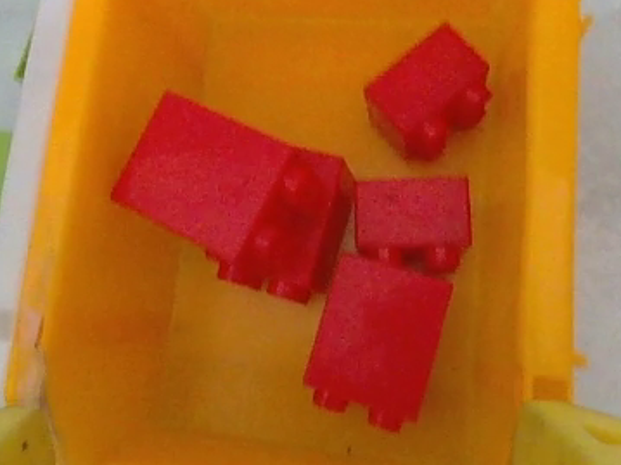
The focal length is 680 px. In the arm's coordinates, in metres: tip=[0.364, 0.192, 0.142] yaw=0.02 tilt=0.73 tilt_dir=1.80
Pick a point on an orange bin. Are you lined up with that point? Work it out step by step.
Orange bin: at (140, 26)
Going straight down, the gripper lands at: (342, 398)
Gap right in the image ≈ -0.048 m
Gap up in the image ≈ 0.098 m
Image right, in the arm's axes = (cos(yaw), sin(yaw)) = (cos(0.02), sin(0.02)) = (1.000, 0.020)
Image up, in the arm's axes = (-sin(yaw), cos(yaw)) = (-0.020, 1.000)
Move = gap right × image right + gap up × image up = -0.048 × (1.000, 0.020) + 0.098 × (-0.020, 1.000) = (-0.050, 0.097) m
Target = tip + move = (0.364, 0.192) + (-0.050, 0.097) = (0.314, 0.289) m
Length of the move = √((-0.050)² + 0.097²) = 0.109 m
Lined up (within 0.02 m)? 0.109 ≥ 0.02, so no
